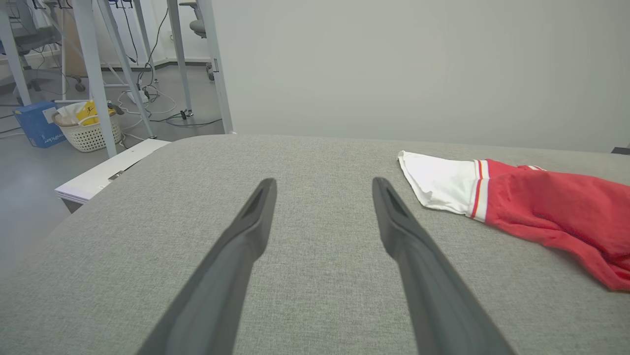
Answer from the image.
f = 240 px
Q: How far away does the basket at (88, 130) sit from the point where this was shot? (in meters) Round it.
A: 1.09 meters
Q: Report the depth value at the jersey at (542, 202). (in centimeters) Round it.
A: 26 centimeters
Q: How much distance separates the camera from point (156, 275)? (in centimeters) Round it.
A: 21 centimeters
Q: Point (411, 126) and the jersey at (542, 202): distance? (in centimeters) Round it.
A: 45 centimeters
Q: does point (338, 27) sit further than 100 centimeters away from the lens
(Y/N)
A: N
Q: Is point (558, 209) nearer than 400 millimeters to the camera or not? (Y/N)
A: Y
